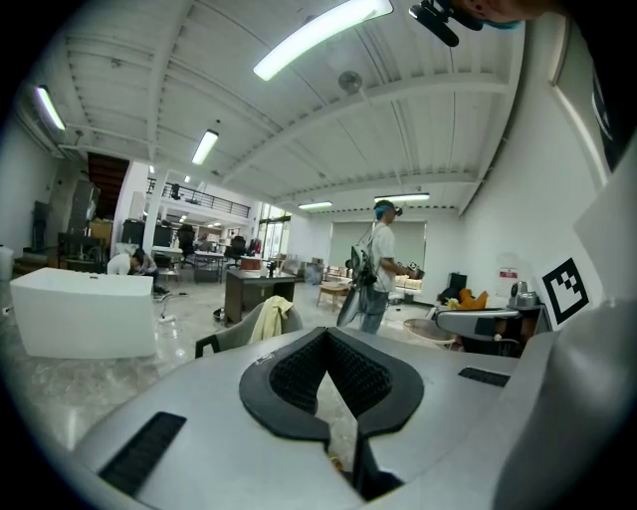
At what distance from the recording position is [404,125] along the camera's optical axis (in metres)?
1.419

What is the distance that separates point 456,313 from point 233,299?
1.803 metres

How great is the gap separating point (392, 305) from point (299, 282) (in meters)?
3.162

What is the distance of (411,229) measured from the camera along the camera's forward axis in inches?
164.35

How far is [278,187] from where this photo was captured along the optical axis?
3.853 meters

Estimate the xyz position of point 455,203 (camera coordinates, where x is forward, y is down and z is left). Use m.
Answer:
(3.061, -1.317, -3.455)

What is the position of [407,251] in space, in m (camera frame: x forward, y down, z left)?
(4.228, -0.085, -2.586)

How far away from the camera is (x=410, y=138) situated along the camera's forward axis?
1621 millimetres

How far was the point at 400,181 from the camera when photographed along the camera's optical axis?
2.434 meters

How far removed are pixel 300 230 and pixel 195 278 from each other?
4.056 m

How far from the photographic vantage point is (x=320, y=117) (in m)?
1.401

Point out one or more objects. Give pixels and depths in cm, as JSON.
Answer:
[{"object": "garment", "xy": [270, 320], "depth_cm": 68.2}]

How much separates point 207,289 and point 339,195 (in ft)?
13.149

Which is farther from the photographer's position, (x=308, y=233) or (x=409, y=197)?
(x=308, y=233)

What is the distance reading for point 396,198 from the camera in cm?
284.7

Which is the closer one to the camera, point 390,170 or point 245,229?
point 390,170

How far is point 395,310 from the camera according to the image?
10.797ft

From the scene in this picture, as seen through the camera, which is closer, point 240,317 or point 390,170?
point 240,317
